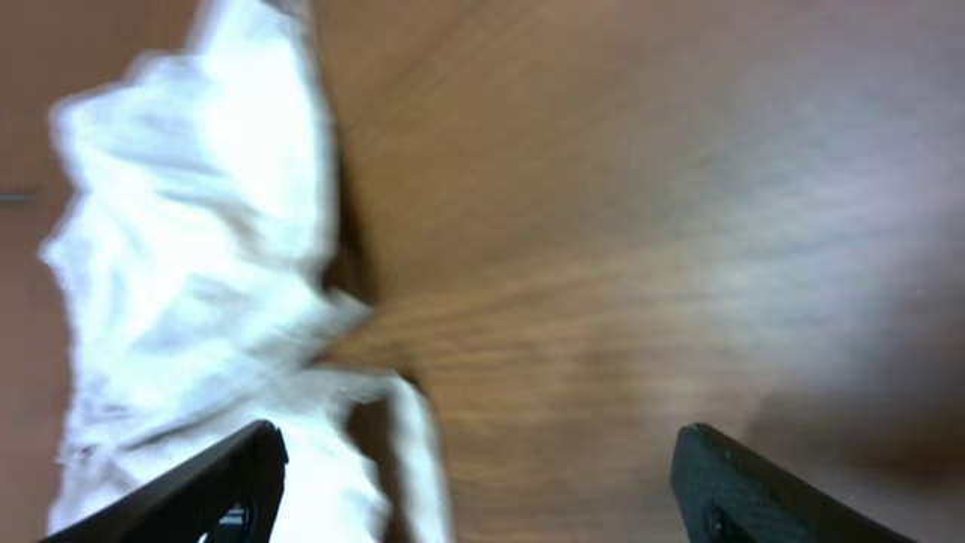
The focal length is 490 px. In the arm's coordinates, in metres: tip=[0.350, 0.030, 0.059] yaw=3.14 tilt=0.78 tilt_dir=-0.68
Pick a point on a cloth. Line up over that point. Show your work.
Cloth: pixel (189, 248)
Going straight down, the gripper lands at: (622, 388)
Error right in the image: about -0.271 m
Error up in the image: about 0.054 m
Image right, in the arm's axes = (cos(yaw), sin(yaw)) = (cos(3.14), sin(3.14)) = (-1.000, 0.002)
Image up, in the arm's axes = (-sin(yaw), cos(yaw)) = (-0.002, -1.000)
Move = error right * image right + error up * image up = -0.271 * (-1.000, 0.002) + 0.054 * (-0.002, -1.000) = (0.271, -0.055) m
New position = tip + move = (0.350, 0.030) + (0.271, -0.055) = (0.621, -0.025) m
Length of the move = sqrt(0.271^2 + (-0.055)^2) = 0.277 m
Lined up to begin with (within 0.02 m)? 0.277 >= 0.02, so no
